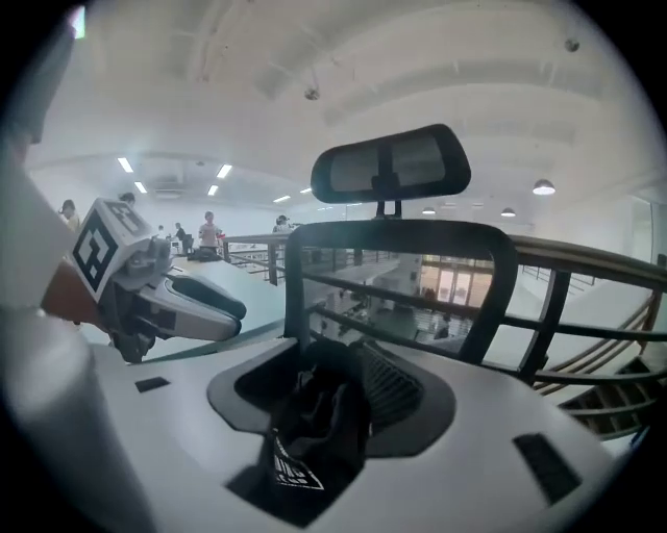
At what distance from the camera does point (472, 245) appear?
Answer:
24 cm
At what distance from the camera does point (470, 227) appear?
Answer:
24 cm
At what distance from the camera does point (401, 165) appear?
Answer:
31 cm
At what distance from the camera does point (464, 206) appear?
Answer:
434 cm
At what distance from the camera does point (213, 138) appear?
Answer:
166 cm
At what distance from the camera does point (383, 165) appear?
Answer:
34 cm
